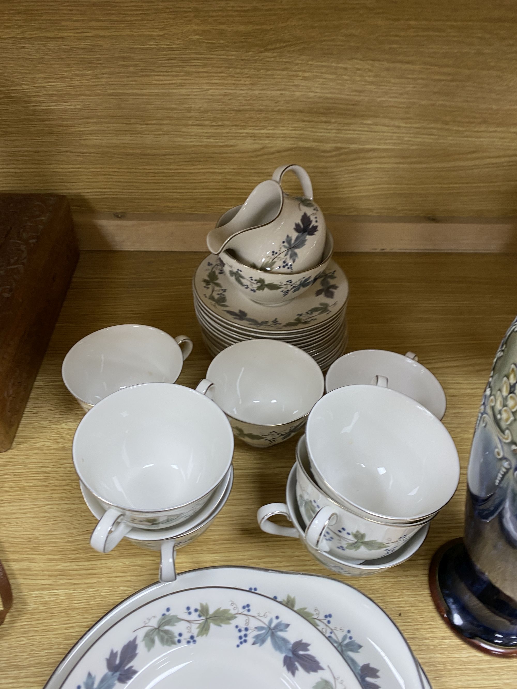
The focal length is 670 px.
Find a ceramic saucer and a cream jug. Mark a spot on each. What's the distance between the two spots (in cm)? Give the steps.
Ceramic saucer: pixel (269, 315), depth ≈ 62.1 cm
Cream jug: pixel (273, 226), depth ≈ 58.6 cm
Difference in the image plane ≈ 7.6 cm
Depth difference = 62.1 - 58.6 = 3.5 cm
Total distance = sqrt(difference in the image plane^2 + depth difference^2) = sqrt(7.6^2 + 3.5^2) = 8.4 cm
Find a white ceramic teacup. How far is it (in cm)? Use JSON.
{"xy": [328, 557], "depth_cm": 46.9}
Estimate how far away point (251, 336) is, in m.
0.609
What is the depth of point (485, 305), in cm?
71.7
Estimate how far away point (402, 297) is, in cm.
72.5
